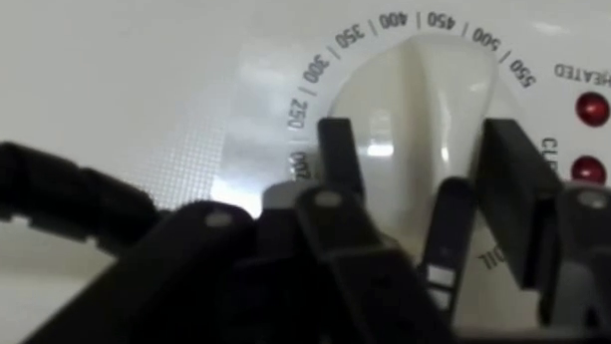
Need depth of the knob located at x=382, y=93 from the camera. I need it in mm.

181 millimeters.

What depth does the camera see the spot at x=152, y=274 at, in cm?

11.0 centimeters.

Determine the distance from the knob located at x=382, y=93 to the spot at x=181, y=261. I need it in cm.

8.4 centimeters.

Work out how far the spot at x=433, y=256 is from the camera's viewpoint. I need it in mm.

165 millimeters.

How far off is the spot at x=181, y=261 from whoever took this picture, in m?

0.114 meters.

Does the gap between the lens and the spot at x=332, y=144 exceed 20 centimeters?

No.

